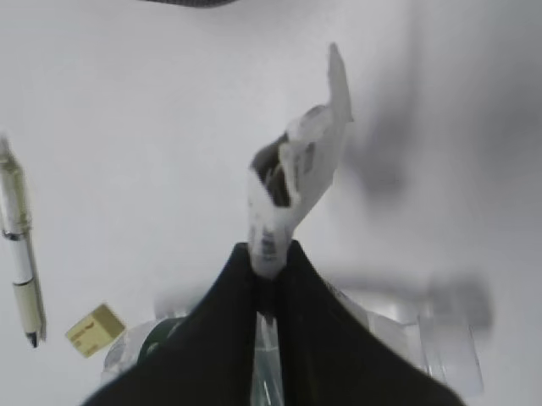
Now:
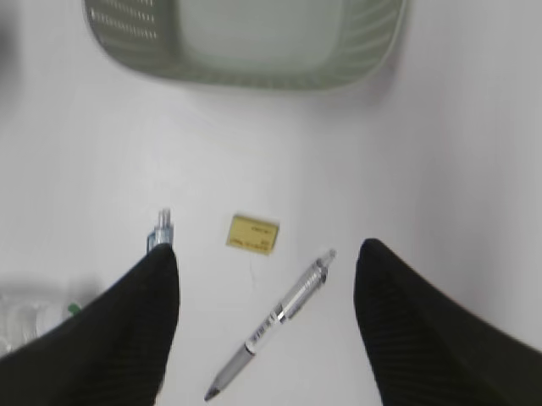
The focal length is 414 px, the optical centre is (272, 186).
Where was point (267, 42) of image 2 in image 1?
out of view
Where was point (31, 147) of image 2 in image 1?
[377, 64]
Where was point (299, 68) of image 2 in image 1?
out of view
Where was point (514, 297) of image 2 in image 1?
out of view
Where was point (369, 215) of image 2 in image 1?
out of view
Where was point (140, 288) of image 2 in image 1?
on the gripper
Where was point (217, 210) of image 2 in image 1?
out of view
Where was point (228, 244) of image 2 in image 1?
out of view
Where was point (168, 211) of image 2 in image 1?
out of view
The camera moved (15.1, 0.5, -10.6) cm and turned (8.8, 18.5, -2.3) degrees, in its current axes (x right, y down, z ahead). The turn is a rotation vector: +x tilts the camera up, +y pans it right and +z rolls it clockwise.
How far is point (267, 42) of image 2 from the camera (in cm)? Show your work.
In image 1: out of view, so can't triangulate
Estimated depth ≈ 27.7 cm
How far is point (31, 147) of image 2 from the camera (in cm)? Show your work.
In image 1: (377, 64)
Lens distortion: small
Without the rotation = (377, 64) rotated by (-8.8, -18.5, 2.3) degrees = (243, 135)
Parallax in x = 243 - 31 = 212 px
Pixels from centre = 243 - 272 = -29 px
Depth = (focal length × move right - pixels from centre × move ahead) / parallax = (414 × 15.1 - (-29) × (-10.6)) / 212 = (6251.4 - 307.4) / 212 = 5944 / 212 = 28.0 cm
